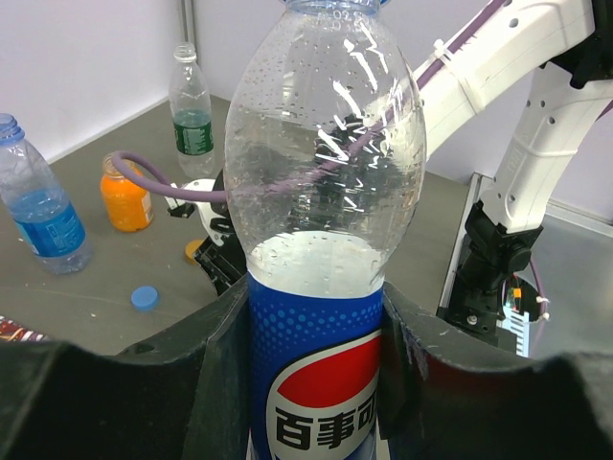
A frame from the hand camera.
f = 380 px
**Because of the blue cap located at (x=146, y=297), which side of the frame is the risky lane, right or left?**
Left.

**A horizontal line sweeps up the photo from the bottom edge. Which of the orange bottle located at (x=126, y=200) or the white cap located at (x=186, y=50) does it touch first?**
The orange bottle.

